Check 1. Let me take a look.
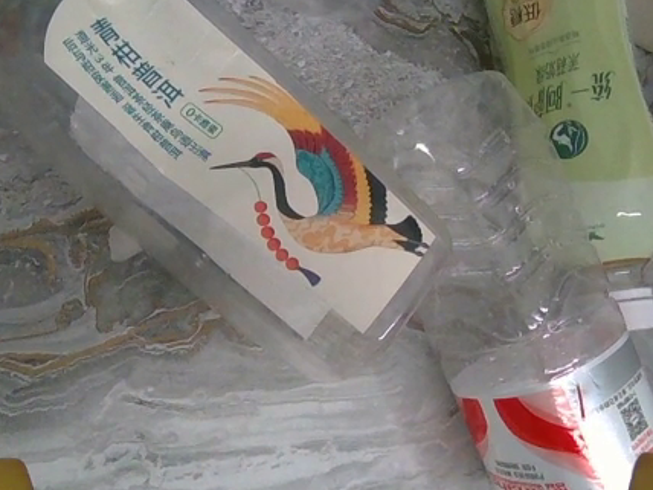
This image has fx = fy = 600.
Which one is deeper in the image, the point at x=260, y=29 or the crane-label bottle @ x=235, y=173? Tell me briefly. The point at x=260, y=29, by depth.
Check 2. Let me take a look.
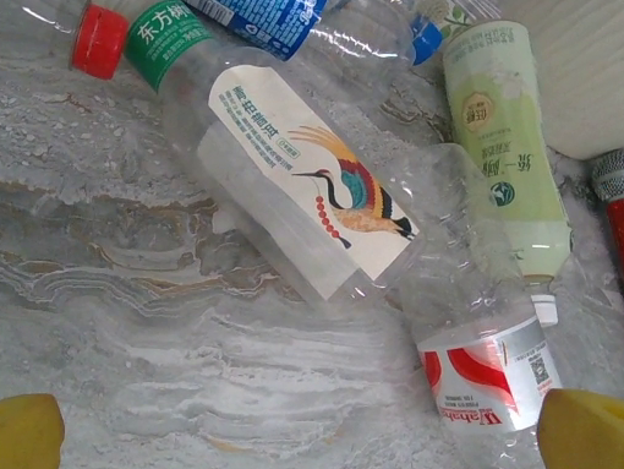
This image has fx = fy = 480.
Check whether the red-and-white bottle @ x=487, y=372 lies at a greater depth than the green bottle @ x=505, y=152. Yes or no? No.
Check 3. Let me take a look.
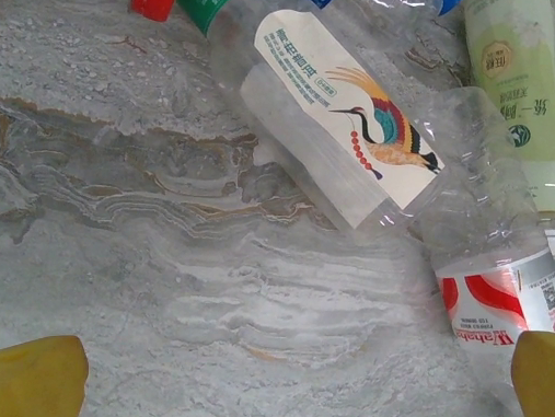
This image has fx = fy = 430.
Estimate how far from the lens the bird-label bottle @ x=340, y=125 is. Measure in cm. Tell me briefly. About 20.7 centimetres.
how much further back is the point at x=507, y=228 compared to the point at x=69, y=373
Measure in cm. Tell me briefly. By about 15.2 centimetres.
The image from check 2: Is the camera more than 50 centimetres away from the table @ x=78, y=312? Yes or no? No.
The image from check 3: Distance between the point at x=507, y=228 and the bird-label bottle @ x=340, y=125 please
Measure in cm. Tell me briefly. Just about 11.9 centimetres.
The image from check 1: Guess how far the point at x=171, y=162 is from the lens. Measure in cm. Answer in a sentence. The point at x=171, y=162 sits about 15.8 centimetres away.
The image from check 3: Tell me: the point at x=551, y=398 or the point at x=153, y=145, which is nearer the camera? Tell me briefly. Going with the point at x=551, y=398.
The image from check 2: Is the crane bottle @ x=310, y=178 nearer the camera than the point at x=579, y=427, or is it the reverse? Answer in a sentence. The point at x=579, y=427 is closest.
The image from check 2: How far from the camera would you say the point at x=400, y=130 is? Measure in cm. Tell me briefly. About 35.0 centimetres.
